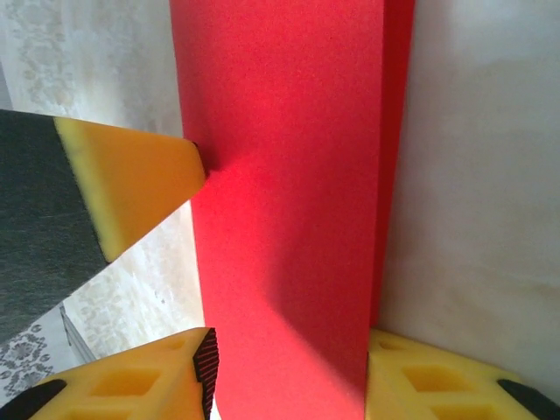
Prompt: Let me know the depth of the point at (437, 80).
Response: 6.5 centimeters

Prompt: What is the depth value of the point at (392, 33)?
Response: 6.3 centimeters

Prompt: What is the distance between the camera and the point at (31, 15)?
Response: 28.1 centimeters

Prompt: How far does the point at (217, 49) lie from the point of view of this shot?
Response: 10.1 centimeters

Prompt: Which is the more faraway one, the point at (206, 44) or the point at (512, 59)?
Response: the point at (206, 44)

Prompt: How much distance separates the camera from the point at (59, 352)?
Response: 62.1 centimeters

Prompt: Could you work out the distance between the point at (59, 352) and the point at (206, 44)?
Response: 71.0 centimeters

